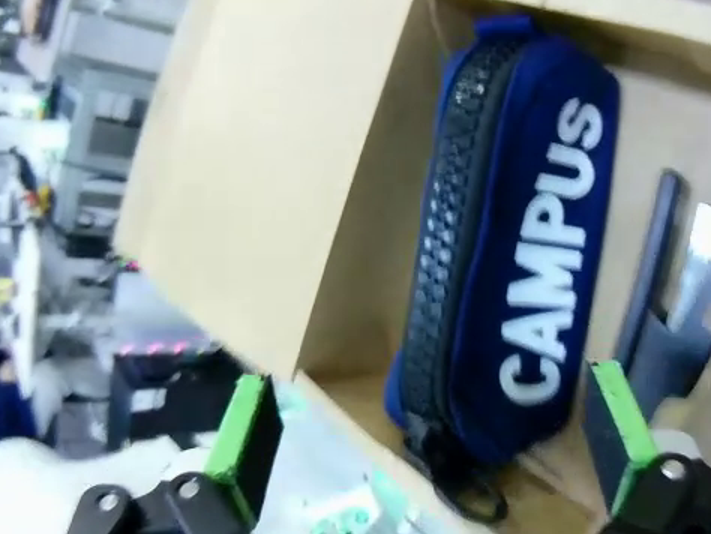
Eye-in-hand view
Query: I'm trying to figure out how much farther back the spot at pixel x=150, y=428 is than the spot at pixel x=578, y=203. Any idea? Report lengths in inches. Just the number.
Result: 61.4
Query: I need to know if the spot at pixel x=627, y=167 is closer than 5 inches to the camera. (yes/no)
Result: No
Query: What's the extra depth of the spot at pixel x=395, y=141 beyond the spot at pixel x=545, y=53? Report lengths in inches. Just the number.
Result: 2.8
